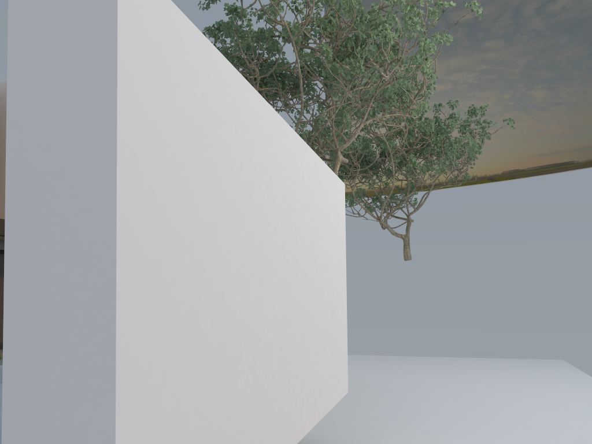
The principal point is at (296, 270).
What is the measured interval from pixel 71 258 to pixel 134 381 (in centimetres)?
50

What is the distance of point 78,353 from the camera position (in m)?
1.79

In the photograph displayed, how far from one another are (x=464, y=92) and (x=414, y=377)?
1207 centimetres

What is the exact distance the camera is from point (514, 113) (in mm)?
17168

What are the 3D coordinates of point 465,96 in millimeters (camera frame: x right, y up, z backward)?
(6024, 6177, -18182)

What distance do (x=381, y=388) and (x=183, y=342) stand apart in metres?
7.71

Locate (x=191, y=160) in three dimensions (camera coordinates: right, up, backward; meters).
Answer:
(-0.47, 0.49, -2.30)

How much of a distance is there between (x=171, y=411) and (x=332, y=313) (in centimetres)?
307

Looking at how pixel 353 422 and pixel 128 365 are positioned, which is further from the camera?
pixel 353 422

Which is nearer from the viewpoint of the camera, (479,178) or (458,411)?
(458,411)

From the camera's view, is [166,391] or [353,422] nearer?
[166,391]

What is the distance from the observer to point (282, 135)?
143 inches

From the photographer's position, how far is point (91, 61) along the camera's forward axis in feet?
5.99

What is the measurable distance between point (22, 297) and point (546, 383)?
9887 millimetres

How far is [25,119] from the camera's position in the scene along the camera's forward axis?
6.22ft

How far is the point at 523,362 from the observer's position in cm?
1260

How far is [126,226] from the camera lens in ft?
5.97

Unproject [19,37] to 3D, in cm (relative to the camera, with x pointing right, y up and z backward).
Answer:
(-104, 88, -192)

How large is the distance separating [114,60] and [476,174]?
1771cm

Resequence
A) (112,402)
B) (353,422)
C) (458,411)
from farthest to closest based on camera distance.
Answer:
1. (458,411)
2. (353,422)
3. (112,402)

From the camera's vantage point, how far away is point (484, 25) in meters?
17.9

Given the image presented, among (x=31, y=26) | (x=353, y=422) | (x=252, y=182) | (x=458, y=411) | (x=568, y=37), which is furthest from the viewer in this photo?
(x=568, y=37)

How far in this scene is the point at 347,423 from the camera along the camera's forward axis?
22.5 ft
